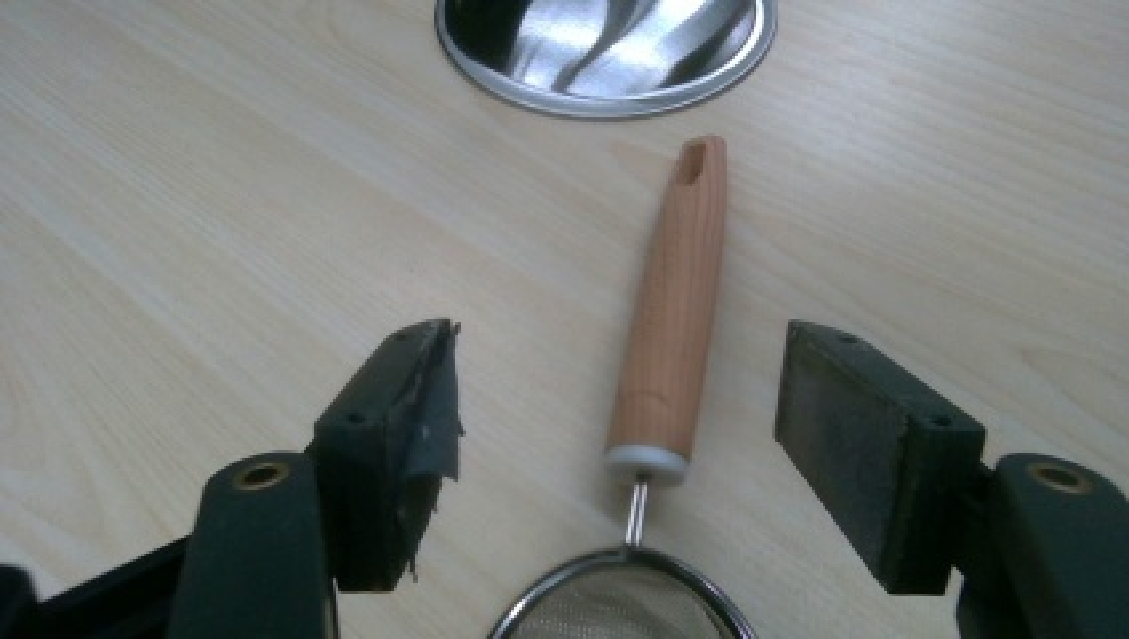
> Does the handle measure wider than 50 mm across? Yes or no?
No
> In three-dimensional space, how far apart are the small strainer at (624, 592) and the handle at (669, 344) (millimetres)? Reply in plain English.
Best guess: 62 mm.
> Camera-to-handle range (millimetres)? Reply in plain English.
Roughly 153 mm from the viewpoint.
